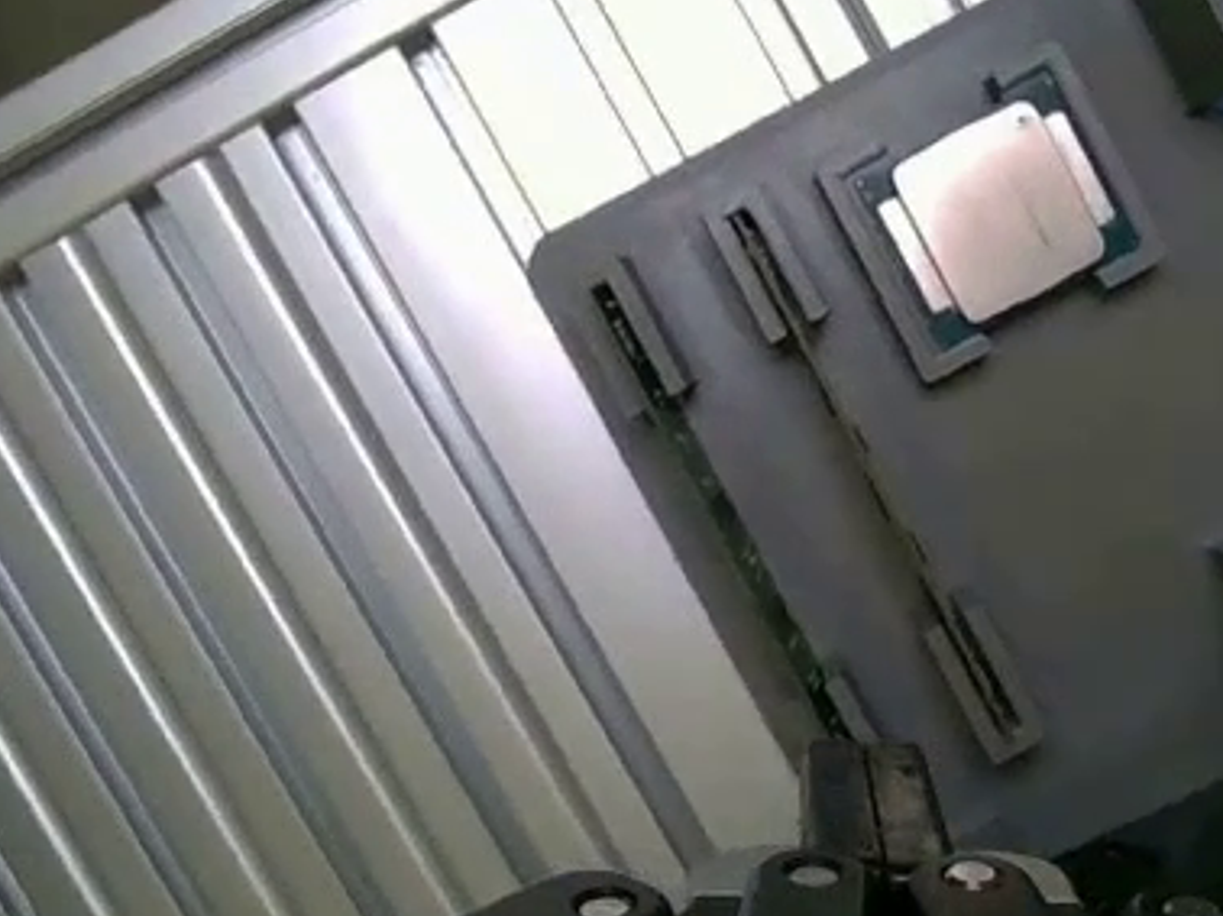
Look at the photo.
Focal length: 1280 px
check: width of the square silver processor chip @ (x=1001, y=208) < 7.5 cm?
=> Yes
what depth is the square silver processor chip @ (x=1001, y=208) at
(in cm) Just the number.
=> 29.5
